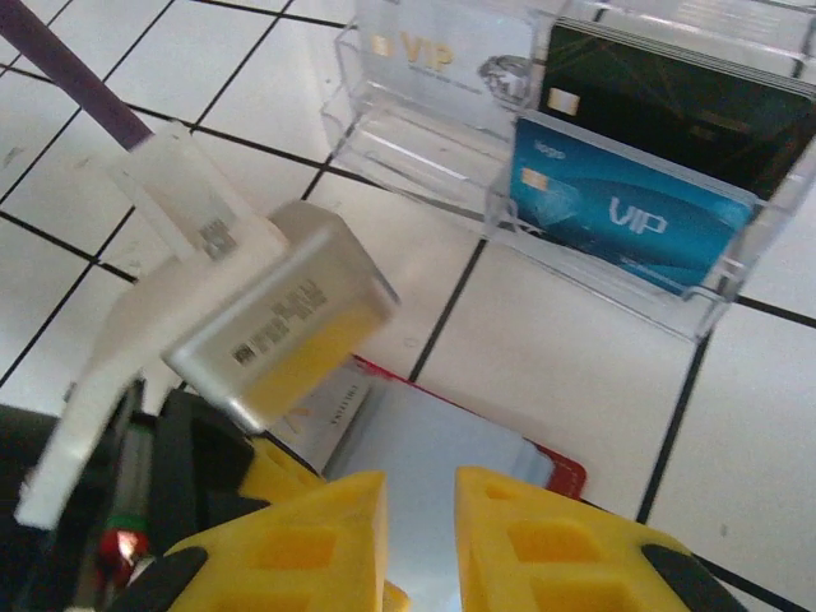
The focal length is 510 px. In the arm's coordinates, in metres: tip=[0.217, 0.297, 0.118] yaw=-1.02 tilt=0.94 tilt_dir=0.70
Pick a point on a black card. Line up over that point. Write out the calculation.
Black card: at (676, 107)
Where the gripper would land: (478, 528)
Gap right in the picture ≈ 0.081 m
Gap up in the picture ≈ 0.123 m
Picture right, in the arm's axes = (cos(yaw), sin(yaw)) = (cos(-1.02), sin(-1.02)) = (0.523, -0.852)
Picture up, in the arm's axes = (-sin(yaw), cos(yaw)) = (0.852, 0.523)
Move = gap right × picture right + gap up × picture up = 0.081 × (0.523, -0.852) + 0.123 × (0.852, 0.523) = (0.147, -0.005) m
Target = tip + move = (0.217, 0.297) + (0.147, -0.005) = (0.364, 0.292) m
Distance to move = √(0.147² + (-0.005)²) = 0.147 m
Lined up before the move (within 0.02 m)? 0.147 ≥ 0.02, so no
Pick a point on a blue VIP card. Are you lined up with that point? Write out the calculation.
Blue VIP card: at (625, 217)
Where the gripper would land: (478, 528)
Gap right in the picture ≈ 0.067 m
Gap up in the picture ≈ 0.105 m
Picture right, in the arm's axes = (cos(yaw), sin(yaw)) = (cos(-1.02), sin(-1.02)) = (0.523, -0.852)
Picture up, in the arm's axes = (-sin(yaw), cos(yaw)) = (0.852, 0.523)
Move = gap right × picture right + gap up × picture up = 0.067 × (0.523, -0.852) + 0.105 × (0.852, 0.523) = (0.125, -0.002) m
Target = tip + move = (0.217, 0.297) + (0.125, -0.002) = (0.342, 0.295) m
Distance to move = √(0.125² + (-0.002)²) = 0.125 m
Lined up (within 0.02 m)? 0.125 ≥ 0.02, so no
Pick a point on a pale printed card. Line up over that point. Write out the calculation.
Pale printed card: at (334, 411)
Where the gripper would land: (478, 528)
Gap right in the picture ≈ -0.055 m
Gap up in the picture ≈ 0.046 m
Picture right, in the arm's axes = (cos(yaw), sin(yaw)) = (cos(-1.02), sin(-1.02)) = (0.523, -0.852)
Picture up, in the arm's axes = (-sin(yaw), cos(yaw)) = (0.852, 0.523)
Move = gap right × picture right + gap up × picture up = -0.055 × (0.523, -0.852) + 0.046 × (0.852, 0.523) = (0.010, 0.071) m
Target = tip + move = (0.217, 0.297) + (0.010, 0.071) = (0.227, 0.368) m
Distance to move = √(0.010² + 0.071²) = 0.072 m
Lined up before the move (within 0.02 m)? 0.072 ≥ 0.02, so no
